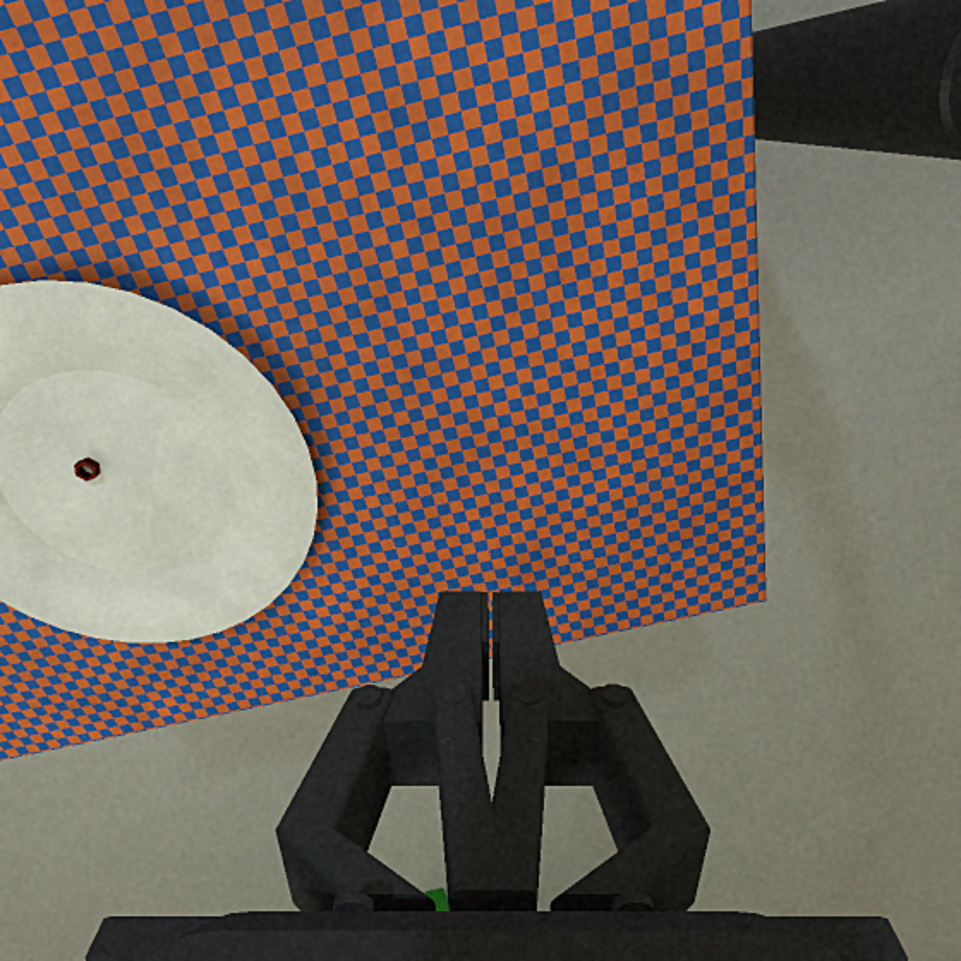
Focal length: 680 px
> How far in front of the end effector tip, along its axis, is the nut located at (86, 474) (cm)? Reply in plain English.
Along where the gripper points, the separation between its tips and the nut located at (86, 474) is 27.1cm.
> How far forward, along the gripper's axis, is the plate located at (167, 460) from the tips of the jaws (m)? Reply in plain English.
Measured along the approach axis, the fingertips are short of the plate located at (167, 460) by 0.277m.
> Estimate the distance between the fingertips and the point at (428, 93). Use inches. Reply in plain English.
Measured at the fingertips, my distance to the point at (428, 93) is 12.3in.
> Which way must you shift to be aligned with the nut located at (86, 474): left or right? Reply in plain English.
Relative to my fingers, the nut located at (86, 474) is on my left.
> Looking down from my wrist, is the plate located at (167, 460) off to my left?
Yes.
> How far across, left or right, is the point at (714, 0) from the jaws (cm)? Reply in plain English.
Laterally, the point at (714, 0) lies away from the gripper tips by 11.4cm right.
